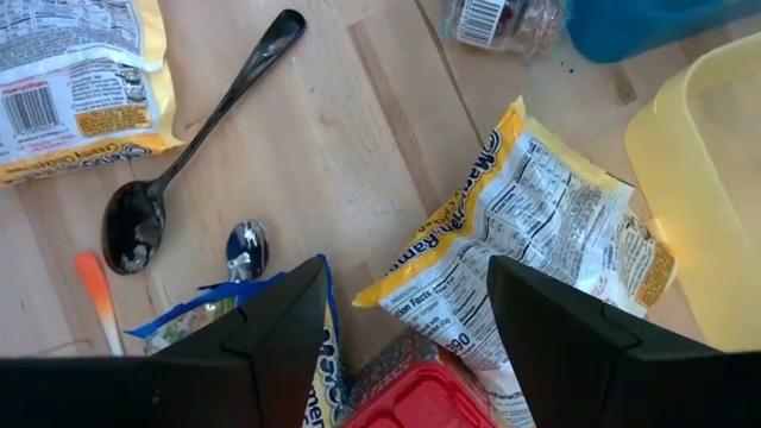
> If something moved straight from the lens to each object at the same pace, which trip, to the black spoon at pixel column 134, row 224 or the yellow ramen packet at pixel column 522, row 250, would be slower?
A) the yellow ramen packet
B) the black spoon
B
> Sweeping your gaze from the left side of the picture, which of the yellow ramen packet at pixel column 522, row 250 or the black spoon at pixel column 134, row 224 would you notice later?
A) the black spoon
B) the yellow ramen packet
B
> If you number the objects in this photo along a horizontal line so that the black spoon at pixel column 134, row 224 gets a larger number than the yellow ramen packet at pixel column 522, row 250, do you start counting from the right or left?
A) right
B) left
A
